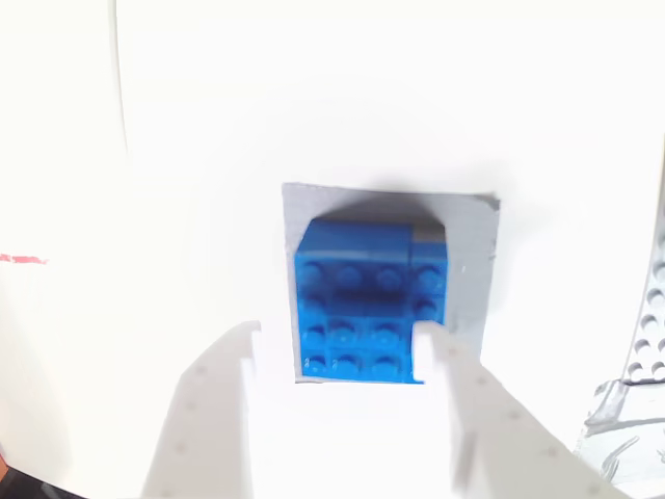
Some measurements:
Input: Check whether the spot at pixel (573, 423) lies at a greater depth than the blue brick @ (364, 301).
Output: Yep.
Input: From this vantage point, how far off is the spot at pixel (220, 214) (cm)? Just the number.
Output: 15.5
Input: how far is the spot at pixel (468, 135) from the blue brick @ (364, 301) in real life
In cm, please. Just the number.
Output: 4.8
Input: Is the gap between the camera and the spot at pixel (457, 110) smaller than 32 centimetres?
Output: Yep.
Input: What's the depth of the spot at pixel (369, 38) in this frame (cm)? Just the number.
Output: 13.1
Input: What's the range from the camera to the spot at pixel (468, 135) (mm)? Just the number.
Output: 136
